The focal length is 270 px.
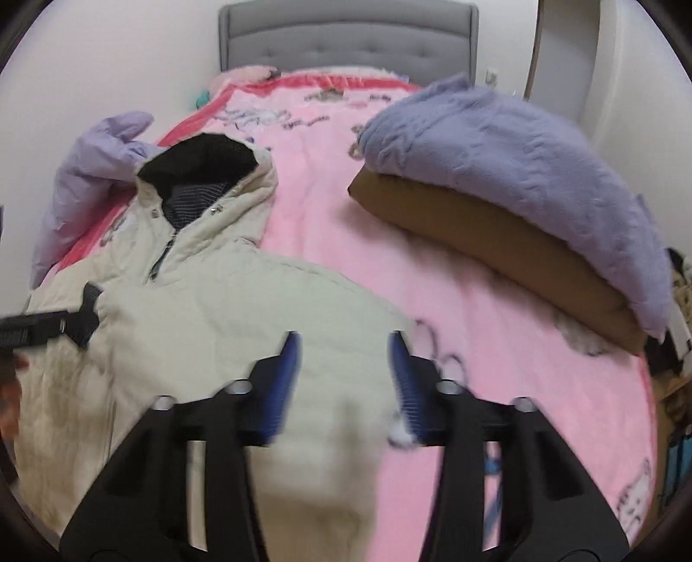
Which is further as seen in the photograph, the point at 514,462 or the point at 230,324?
the point at 230,324

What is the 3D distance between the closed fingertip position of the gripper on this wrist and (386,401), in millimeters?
77

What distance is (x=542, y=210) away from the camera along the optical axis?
0.216 meters

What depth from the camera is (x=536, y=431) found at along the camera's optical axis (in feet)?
0.170

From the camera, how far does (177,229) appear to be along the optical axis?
333mm

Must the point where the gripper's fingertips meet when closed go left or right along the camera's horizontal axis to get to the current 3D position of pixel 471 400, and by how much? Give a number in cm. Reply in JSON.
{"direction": "right", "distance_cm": 3.8}

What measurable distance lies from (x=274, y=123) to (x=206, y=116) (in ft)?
1.323

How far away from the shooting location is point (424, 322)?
275 millimetres

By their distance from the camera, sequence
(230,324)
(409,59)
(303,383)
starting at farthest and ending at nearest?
(409,59) → (230,324) → (303,383)

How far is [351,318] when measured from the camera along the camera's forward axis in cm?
23.6

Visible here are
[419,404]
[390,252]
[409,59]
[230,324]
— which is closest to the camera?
[419,404]

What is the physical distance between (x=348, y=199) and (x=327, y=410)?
12.74 inches

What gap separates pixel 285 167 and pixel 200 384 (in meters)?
0.424

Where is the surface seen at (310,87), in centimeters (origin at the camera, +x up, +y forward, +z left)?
(82.0, 96.2, 14.9)

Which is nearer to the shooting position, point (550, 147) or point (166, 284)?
point (550, 147)

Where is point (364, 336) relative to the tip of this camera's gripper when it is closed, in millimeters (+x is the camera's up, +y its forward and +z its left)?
(-16, 92, -16)

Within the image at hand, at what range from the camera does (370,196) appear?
0.343m

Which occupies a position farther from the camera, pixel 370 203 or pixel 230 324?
pixel 370 203

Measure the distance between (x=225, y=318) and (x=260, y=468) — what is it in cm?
15.0

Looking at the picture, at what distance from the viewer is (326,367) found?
200 millimetres

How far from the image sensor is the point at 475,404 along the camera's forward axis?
0.067m

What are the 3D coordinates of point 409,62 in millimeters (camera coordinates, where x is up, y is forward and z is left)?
(1193, 1120, -365)

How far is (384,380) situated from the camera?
187 millimetres

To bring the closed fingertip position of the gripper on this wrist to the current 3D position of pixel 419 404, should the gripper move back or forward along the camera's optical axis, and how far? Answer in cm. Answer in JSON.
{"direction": "back", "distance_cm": 5.6}

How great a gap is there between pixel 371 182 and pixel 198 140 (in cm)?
29.4

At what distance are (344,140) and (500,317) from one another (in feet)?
1.643

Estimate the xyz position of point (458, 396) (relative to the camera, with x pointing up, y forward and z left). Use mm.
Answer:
(-38, 71, -35)
